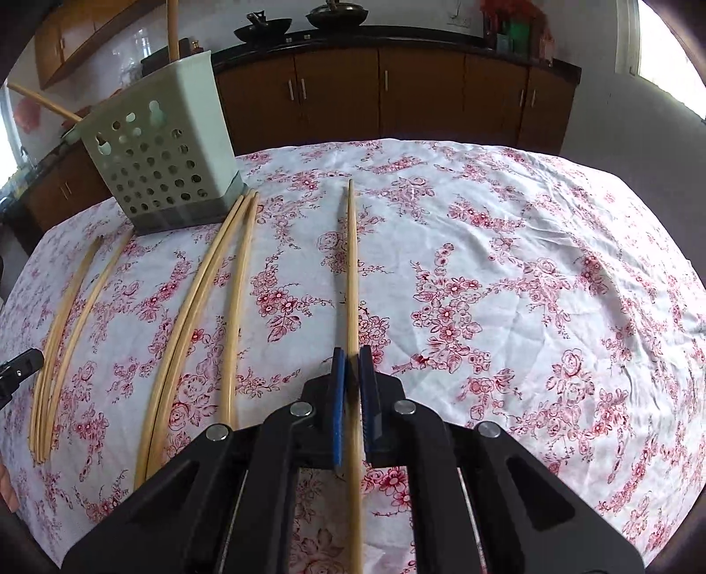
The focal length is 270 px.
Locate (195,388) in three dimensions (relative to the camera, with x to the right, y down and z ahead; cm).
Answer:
(-8.5, 5.5, 12.3)

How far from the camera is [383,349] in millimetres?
135

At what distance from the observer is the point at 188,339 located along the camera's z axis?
13.9cm

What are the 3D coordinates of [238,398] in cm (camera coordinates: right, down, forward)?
(-5.7, 5.6, 12.0)

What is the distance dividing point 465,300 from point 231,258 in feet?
0.523

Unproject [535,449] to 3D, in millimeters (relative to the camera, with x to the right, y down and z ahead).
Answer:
(88, 78, 91)

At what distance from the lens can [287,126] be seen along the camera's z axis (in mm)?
1153

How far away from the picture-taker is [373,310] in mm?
149

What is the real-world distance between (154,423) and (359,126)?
138.5 centimetres

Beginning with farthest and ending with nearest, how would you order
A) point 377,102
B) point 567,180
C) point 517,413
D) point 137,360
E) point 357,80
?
point 377,102, point 357,80, point 567,180, point 137,360, point 517,413

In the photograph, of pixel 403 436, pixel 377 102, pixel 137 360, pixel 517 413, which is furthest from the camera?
pixel 377 102

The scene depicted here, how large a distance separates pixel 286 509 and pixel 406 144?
0.340m

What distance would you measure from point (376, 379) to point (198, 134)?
0.631ft

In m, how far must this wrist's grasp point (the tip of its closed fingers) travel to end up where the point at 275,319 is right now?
0.052

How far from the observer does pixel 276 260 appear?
178mm

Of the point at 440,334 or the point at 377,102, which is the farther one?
the point at 377,102

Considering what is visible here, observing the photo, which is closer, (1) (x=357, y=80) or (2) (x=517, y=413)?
(2) (x=517, y=413)

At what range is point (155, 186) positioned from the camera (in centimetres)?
17.7

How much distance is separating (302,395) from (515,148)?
1700 mm

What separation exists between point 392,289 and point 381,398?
0.264ft

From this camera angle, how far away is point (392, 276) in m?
0.165

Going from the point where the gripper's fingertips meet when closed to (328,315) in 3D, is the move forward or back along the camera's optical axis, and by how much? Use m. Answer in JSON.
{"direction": "forward", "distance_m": 0.020}

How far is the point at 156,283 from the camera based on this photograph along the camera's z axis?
17.2 centimetres

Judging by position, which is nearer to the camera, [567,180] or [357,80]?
[567,180]

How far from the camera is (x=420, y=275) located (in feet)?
0.538

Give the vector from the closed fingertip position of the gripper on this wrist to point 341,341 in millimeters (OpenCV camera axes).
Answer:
(-7, -8, 9)

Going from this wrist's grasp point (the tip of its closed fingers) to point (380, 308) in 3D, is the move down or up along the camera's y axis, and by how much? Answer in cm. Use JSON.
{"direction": "up", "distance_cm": 2.4}
